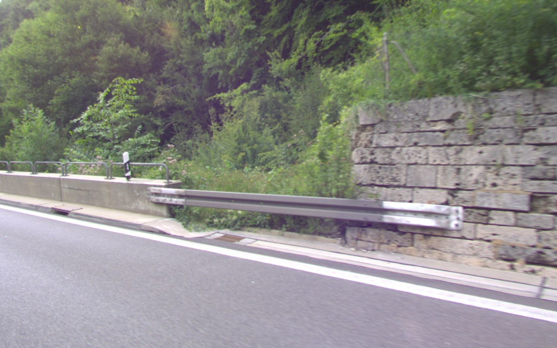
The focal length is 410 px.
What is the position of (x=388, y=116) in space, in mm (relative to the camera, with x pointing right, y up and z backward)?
(1700, 888, -6475)

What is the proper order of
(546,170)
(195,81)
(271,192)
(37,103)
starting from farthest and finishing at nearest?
1. (37,103)
2. (195,81)
3. (271,192)
4. (546,170)

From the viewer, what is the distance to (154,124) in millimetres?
22100

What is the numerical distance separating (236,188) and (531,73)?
223 inches

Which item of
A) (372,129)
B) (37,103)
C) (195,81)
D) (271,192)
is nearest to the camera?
(372,129)

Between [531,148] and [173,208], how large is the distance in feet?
20.8

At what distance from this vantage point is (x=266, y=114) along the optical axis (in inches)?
620

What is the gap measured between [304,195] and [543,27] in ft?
13.4

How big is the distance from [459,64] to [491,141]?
1.32m

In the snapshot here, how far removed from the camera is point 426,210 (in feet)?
18.9

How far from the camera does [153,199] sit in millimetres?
8638

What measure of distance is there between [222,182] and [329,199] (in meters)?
3.36

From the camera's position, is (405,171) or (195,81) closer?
(405,171)

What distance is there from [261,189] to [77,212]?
15.4 ft

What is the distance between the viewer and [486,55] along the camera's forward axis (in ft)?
19.3

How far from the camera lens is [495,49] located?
6.03 metres

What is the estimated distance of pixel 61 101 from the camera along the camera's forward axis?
24.3 m

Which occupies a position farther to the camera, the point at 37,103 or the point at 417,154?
the point at 37,103

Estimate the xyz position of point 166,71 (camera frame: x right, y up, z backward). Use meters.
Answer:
(-7.56, 6.74, -26.72)

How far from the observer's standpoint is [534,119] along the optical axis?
5.31 m

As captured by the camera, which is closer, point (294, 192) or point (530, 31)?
point (530, 31)

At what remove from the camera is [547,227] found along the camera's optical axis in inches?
199

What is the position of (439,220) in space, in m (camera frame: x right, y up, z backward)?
(2.16, -0.60, -5.68)
